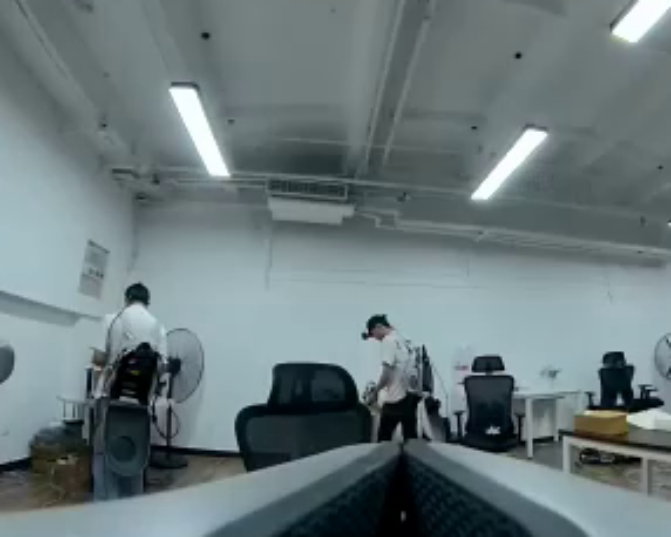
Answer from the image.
Comparing how far the surface at (651,261) and the surface at (655,130) are from the camera, the nearer is the surface at (655,130).
The photo places the surface at (385,132) at a depth of 3.69 m.
Comparing the surface at (425,198) and the surface at (200,80), the smaller distance from the camera belongs to the surface at (200,80).
The real-world distance between the surface at (385,132) and the surface at (585,357) is approximately 4.13 m.
Along the camera's viewing axis, the surface at (543,78) is 2.69 m out.
The distance between the lens and the surface at (585,357) is 4.19 m.
